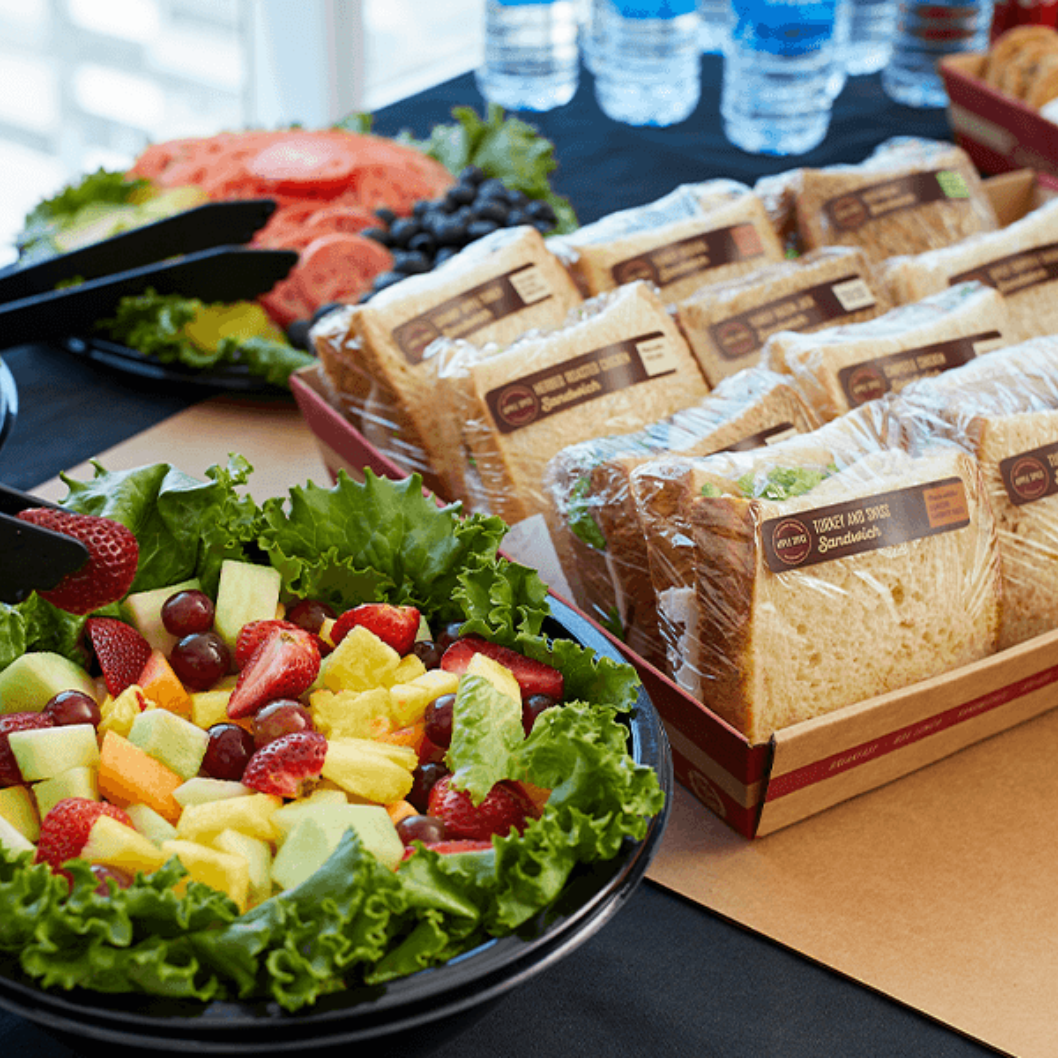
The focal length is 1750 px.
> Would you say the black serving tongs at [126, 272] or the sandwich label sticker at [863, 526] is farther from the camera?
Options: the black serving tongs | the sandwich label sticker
the black serving tongs
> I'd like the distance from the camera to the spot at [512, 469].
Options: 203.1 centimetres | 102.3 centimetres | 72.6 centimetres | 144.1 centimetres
72.6 centimetres
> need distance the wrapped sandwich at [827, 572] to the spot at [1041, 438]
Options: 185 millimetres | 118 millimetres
118 millimetres
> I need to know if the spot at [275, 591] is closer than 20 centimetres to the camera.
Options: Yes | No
No
